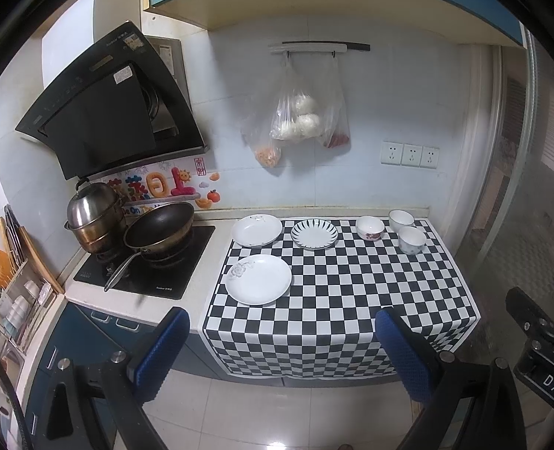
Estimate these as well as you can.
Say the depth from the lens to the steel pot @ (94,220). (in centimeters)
75.5

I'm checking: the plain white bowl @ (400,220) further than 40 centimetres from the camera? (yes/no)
Yes.

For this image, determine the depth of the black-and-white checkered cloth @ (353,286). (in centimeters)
66.9

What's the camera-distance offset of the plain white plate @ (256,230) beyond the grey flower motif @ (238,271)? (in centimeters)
20.1

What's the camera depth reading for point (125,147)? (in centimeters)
64.3

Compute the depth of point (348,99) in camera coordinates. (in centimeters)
69.5

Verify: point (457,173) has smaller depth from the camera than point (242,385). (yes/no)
Yes.

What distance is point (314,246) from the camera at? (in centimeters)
82.2

